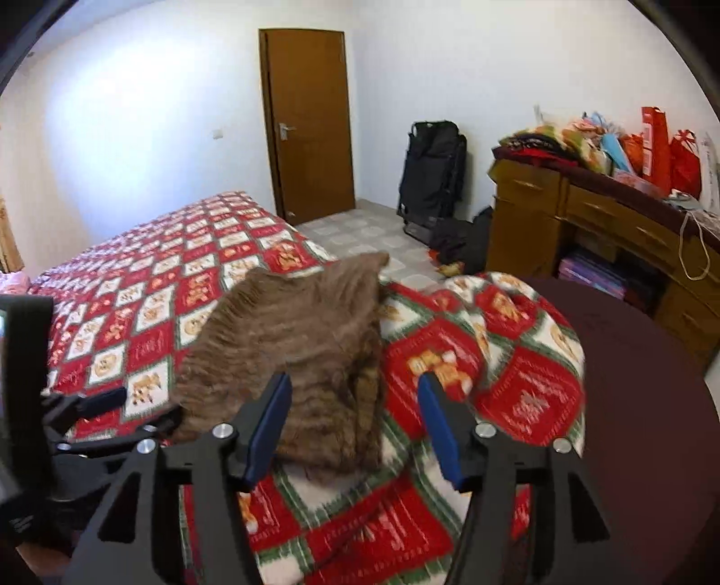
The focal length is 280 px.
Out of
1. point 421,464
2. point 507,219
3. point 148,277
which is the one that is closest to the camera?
point 421,464

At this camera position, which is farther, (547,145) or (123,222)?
(123,222)

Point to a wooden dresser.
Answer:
(599, 234)

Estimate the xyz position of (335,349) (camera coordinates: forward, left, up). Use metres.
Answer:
(0.173, 0.010, -0.027)

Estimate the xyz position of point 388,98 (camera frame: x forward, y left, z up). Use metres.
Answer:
(1.814, -0.306, 1.752)

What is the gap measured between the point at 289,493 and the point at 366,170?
280.0cm

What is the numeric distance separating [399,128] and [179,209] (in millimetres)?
1757

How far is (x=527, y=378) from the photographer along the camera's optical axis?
206mm

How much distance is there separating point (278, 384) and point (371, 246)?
1.931m

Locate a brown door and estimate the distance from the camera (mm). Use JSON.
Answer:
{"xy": [311, 122], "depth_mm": 2072}

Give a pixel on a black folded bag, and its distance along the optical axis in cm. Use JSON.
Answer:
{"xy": [432, 176], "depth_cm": 162.5}

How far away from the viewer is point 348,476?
0.146 metres

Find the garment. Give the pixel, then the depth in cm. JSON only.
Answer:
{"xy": [297, 342], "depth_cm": 20.6}

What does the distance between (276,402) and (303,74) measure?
106.87 inches

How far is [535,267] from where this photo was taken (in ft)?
2.898

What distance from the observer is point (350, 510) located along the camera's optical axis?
0.430 ft

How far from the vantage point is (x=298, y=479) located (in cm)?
14.9

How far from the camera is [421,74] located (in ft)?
4.633

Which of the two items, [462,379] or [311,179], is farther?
[311,179]

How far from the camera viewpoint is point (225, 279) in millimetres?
457

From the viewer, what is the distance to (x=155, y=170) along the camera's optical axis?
1.596m
